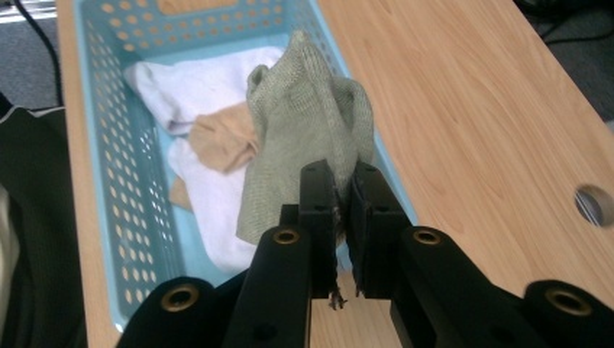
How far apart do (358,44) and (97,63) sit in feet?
0.94

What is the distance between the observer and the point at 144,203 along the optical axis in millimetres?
281

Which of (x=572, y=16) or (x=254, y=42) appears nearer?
(x=254, y=42)

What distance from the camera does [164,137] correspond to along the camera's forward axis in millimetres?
319

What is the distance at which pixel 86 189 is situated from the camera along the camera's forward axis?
0.963 feet

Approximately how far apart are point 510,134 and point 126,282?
0.42 metres

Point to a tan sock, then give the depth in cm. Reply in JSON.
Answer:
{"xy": [220, 138], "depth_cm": 30.7}

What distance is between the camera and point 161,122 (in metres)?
0.30

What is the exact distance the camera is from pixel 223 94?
332 millimetres

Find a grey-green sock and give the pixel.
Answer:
(304, 109)

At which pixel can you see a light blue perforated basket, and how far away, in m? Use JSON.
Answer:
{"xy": [104, 109], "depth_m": 0.259}

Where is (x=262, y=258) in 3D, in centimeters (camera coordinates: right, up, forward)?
(-0.9, -1.8, 6.7)

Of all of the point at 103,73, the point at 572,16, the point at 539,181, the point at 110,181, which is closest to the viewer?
the point at 110,181

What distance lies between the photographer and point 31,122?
349 millimetres

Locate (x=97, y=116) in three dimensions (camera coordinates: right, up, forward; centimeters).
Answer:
(-16.0, 4.5, 24.0)

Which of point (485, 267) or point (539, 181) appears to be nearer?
point (485, 267)

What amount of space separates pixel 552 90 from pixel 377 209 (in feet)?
1.51

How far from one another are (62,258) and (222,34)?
0.28 metres

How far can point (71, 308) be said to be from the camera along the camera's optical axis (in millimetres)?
280

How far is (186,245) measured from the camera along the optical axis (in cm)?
28.6
